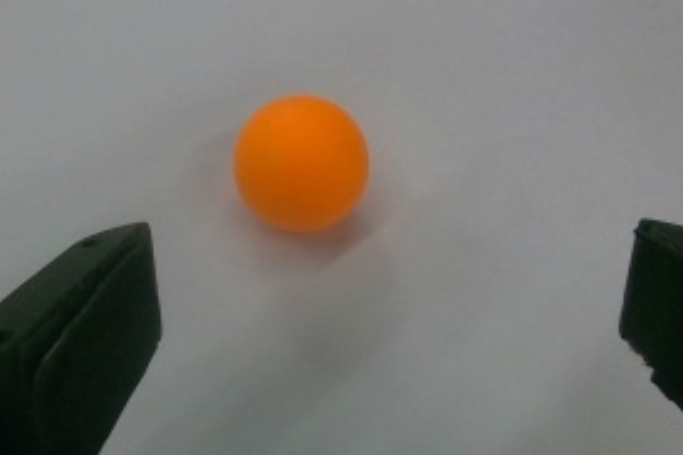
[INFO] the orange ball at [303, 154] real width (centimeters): 4
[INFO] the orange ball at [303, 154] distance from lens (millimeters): 146
